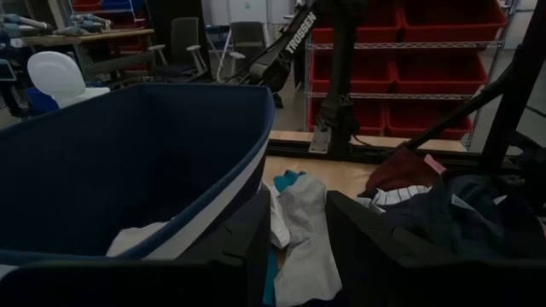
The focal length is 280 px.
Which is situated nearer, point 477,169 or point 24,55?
point 477,169

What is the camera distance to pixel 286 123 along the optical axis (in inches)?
111.42

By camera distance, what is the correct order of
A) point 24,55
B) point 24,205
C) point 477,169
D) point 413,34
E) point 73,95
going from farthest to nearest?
point 24,55, point 73,95, point 413,34, point 477,169, point 24,205

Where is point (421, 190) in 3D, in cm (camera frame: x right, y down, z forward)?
(29.5, 6.9, 55.4)

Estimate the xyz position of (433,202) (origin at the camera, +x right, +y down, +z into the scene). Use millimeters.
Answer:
(275, 80, 475)

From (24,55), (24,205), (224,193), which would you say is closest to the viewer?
(224,193)

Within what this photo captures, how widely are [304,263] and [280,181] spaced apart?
0.18 metres

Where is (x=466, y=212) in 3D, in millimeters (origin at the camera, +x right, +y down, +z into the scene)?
(305, 90, 436)

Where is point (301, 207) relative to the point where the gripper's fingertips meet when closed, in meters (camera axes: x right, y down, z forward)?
(0.038, 0.074, 0.390)

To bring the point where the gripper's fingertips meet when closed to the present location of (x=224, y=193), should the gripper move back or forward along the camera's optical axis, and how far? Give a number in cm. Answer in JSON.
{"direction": "forward", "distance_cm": 12.4}

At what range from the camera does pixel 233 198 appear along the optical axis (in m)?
0.26

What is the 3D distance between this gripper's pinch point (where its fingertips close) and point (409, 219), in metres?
0.39

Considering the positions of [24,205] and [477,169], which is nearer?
[24,205]

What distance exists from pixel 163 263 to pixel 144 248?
142 mm

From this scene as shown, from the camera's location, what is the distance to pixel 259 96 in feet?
1.53

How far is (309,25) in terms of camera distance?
575 millimetres

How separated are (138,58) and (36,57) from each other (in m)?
1.41

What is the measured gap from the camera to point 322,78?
203.9cm

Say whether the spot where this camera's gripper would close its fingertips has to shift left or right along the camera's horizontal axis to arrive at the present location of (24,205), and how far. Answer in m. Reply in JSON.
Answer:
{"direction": "left", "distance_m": 0.316}

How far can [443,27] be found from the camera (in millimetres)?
1702

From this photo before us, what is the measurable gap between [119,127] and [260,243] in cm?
48.2

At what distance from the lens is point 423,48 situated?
5.878 feet

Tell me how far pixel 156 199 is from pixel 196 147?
0.14 meters

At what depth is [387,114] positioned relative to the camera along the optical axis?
201.1 centimetres

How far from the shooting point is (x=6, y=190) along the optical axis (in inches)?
12.48

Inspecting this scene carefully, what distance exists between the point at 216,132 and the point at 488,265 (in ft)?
1.62

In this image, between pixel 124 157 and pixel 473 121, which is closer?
pixel 124 157
